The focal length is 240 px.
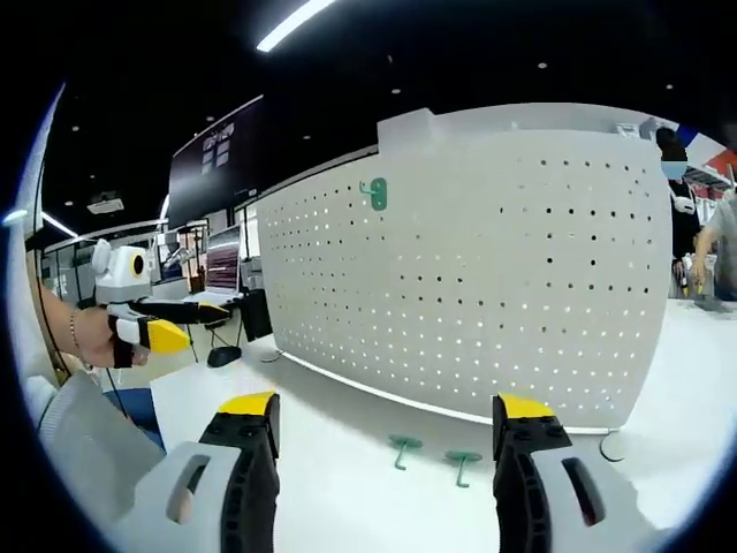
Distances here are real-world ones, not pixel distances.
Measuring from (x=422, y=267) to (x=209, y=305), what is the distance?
283 mm

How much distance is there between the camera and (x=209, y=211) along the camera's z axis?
0.668 meters

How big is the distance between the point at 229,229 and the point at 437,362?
0.844m

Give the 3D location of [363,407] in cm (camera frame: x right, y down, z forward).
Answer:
(-3.1, 19.9, 35.6)

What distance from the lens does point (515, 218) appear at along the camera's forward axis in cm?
22.3

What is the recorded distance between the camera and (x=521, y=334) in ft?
0.793

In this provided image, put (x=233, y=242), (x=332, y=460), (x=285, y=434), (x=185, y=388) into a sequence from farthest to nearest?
(x=233, y=242)
(x=185, y=388)
(x=285, y=434)
(x=332, y=460)

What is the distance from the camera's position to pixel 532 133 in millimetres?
186

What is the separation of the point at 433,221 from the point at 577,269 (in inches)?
6.86

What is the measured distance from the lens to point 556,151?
0.177m

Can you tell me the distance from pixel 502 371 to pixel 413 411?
152 millimetres

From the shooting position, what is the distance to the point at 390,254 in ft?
1.043

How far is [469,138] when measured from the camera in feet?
0.748

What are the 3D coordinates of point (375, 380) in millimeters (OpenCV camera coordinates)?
(-11, 162, 383)

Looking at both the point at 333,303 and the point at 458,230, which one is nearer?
the point at 458,230

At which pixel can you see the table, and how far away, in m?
(403, 447), 0.258 m

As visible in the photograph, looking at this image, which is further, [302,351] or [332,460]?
[302,351]

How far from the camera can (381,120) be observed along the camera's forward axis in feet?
8.874
